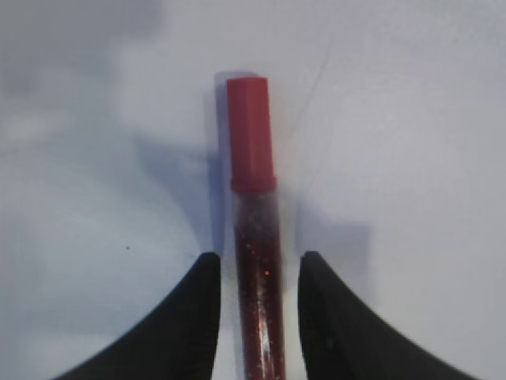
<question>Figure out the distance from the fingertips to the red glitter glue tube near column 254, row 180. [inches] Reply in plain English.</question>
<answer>Something like 1.3 inches.</answer>
